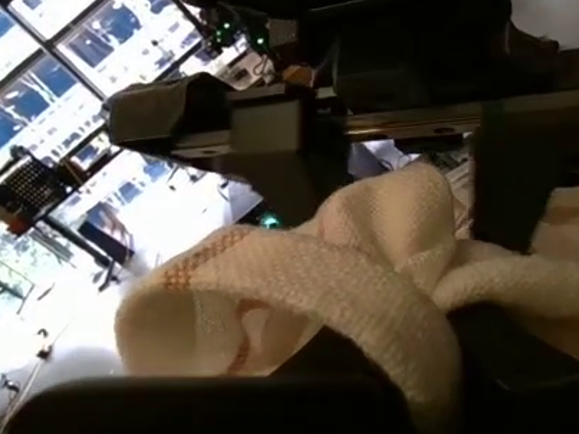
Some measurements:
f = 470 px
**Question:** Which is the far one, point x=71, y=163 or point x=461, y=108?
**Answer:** Point x=71, y=163.

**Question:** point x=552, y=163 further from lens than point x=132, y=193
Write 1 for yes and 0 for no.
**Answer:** 0

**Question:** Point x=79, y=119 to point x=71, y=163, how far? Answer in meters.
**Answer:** 0.35 meters.

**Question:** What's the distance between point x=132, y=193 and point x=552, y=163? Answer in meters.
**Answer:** 3.74 meters.

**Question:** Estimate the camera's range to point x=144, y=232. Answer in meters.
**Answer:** 3.63 meters.

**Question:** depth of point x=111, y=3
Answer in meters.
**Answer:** 3.69 meters.

